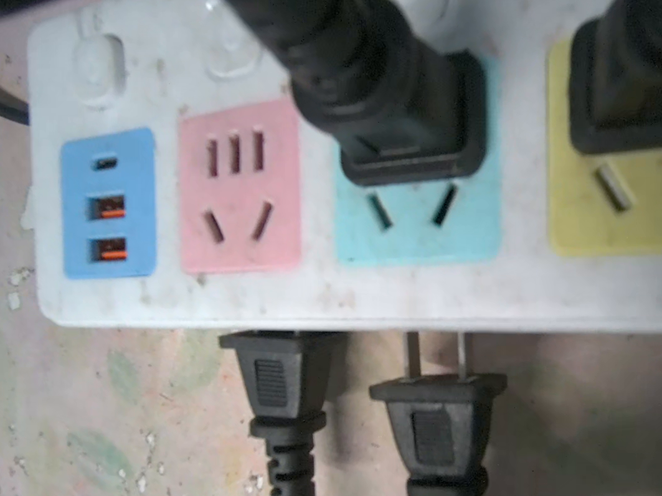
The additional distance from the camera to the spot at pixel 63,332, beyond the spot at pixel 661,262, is 132mm.
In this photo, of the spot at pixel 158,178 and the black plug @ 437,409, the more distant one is the spot at pixel 158,178.
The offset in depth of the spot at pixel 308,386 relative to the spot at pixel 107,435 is -68mm.
